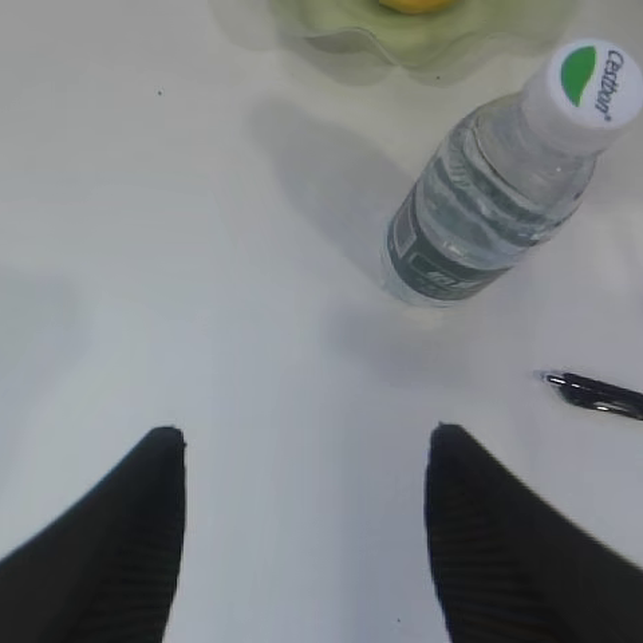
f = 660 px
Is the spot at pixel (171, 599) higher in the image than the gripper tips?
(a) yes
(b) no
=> b
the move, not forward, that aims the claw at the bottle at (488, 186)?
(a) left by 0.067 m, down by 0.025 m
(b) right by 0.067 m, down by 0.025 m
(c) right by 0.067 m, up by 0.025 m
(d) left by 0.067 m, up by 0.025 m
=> c
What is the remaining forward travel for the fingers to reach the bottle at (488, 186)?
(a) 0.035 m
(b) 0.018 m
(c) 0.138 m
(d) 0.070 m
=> c
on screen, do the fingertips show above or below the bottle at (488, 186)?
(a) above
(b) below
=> b
